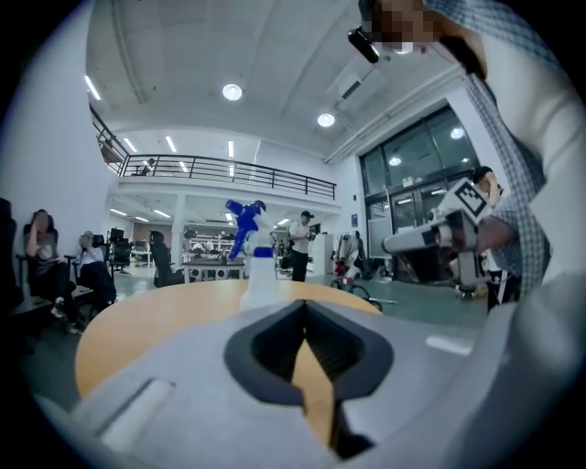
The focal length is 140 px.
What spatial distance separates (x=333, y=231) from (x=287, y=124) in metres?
3.806

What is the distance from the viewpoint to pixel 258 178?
3.781m

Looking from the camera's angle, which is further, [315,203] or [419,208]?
[315,203]

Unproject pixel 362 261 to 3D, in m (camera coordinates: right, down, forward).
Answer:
(1.636, 0.684, 3.143)

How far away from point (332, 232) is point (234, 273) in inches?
129.08

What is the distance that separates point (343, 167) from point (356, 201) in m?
1.385

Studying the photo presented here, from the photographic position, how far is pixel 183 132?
3083mm

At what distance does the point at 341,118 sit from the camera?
10.803ft

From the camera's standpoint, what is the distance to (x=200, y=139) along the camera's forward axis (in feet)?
11.754

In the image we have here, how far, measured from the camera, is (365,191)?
368.8cm

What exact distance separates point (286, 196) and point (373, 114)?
11.198 feet

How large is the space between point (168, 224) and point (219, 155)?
3250mm

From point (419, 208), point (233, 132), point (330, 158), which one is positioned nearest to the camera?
point (419, 208)

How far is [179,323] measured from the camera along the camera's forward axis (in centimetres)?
27.7

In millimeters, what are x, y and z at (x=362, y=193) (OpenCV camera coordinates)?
(1922, -1144, 3653)

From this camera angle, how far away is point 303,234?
231.0cm

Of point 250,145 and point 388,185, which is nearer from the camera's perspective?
point 388,185

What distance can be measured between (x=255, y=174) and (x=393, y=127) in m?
3.943

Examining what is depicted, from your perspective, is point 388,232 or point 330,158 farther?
point 330,158

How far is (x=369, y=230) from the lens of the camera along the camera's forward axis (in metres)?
3.526

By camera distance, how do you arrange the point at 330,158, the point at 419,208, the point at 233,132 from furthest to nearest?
the point at 330,158 > the point at 233,132 > the point at 419,208

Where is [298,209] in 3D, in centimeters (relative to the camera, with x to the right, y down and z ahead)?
(8.8, -71.3, 400.1)

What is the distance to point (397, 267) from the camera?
8.691 feet
